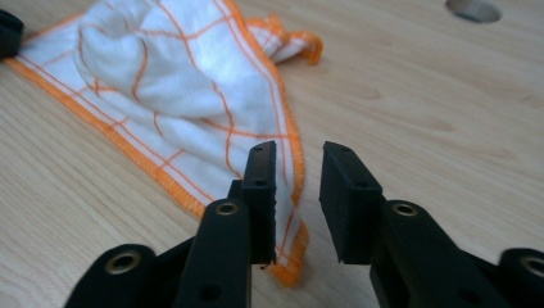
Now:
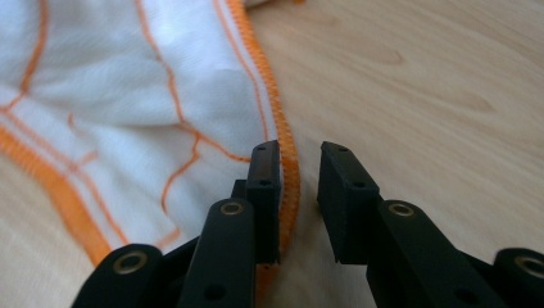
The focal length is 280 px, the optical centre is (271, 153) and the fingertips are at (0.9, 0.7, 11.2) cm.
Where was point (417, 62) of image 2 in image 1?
[391, 96]
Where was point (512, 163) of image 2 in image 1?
[470, 168]
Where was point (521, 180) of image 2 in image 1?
[478, 181]
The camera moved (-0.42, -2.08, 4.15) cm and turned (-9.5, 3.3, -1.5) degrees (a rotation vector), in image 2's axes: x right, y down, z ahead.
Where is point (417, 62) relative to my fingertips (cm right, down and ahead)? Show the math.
In image 1: (391, 96)
Lens distortion: small
With the camera's turn undone = (391, 96) rotated by (9.5, -3.3, 1.5) degrees = (380, 51)
Shift in x = 380 - 417 = -37 px
Pixels from centre = 380 - 271 = 109 px
Depth = (focal length · move right - pixels from centre · move ahead) / shift = (280 · (-0.42) - 109 · 4.15) / (-37) = (-117.6 - 452.35) / (-37) = -569.95 / (-37) = 15.4 cm
Right of the camera = (x - centre x) · depth / focal length = (417 - 271) · 15.4 / 280 = 8.0 cm
Down from the camera = (y - centre y) · depth / focal length = (62 - 153) · 15.4 / 280 = -5.0 cm
Offset = (right, down, depth) - fingertips = (8.0, -5.0, 15.4) - (0.9, 0.7, 11.2) = (7.1, -5.7, 4.2) cm
Would closing now pinch that exact spot? no
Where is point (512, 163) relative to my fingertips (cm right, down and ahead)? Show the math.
In image 1: (470, 168)
Lens distortion: small
With the camera's turn undone = (470, 168) rotated by (9.5, -3.3, 1.5) degrees = (447, 127)
Shift in x = 447 - 512 = -65 px
Pixels from centre = 447 - 271 = 176 px
Depth = (focal length · move right - pixels from centre · move ahead) / shift = (280 · (-0.42) - 176 · 4.15) / (-65) = (-117.6 - 730.4) / (-65) = -848 / (-65) = 13.0 cm
Right of the camera = (x - centre x) · depth / focal length = (512 - 271) · 13.0 / 280 = 11.2 cm
Down from the camera = (y - centre y) · depth / focal length = (163 - 153) · 13.0 / 280 = 0.5 cm
Offset = (right, down, depth) - fingertips = (11.2, 0.5, 13.0) - (0.9, 0.7, 11.2) = (10.3, -0.2, 1.8) cm
Would closing now pinch that exact spot? no
